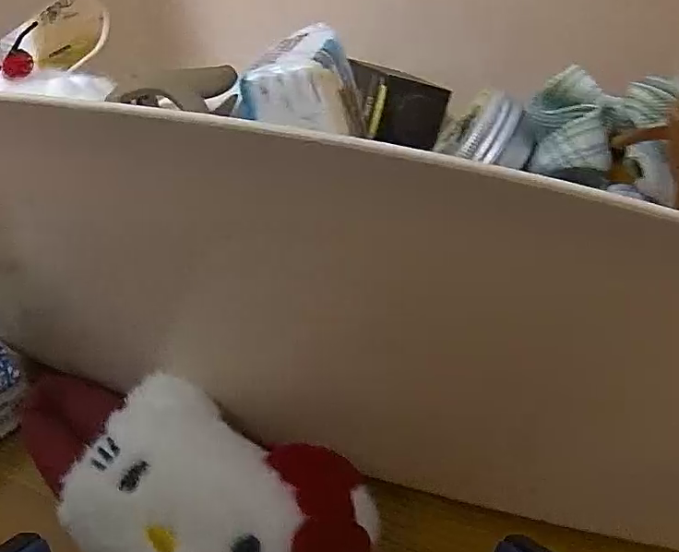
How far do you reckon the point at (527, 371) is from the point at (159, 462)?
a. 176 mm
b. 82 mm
b
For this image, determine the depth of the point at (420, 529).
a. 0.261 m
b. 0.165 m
b
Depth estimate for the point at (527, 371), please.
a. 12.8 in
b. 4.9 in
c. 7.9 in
b
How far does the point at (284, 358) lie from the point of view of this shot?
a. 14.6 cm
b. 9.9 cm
a
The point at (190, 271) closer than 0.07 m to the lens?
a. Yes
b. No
b
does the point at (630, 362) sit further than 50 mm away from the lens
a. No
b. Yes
b
